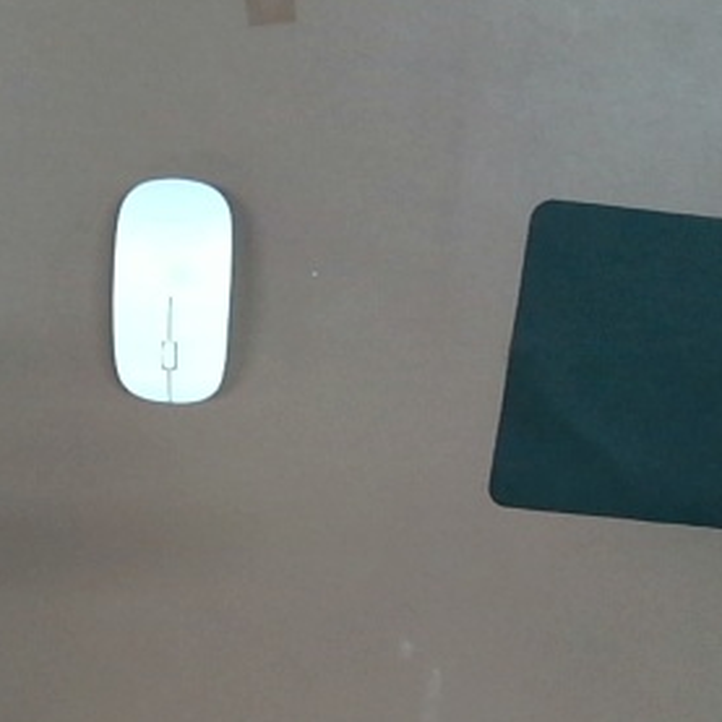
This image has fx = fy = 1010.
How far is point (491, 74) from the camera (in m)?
0.49
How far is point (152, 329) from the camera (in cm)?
51.2
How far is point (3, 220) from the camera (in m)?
0.51
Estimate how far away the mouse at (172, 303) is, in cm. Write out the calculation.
True span ≈ 11.2 cm
Endpoints: (172, 178), (172, 402)
Apparent span = 402 - 178 = 224 px
Depth = focal length * true span / apparent span = 1010 * 11.2 / 224 = 50.5 cm
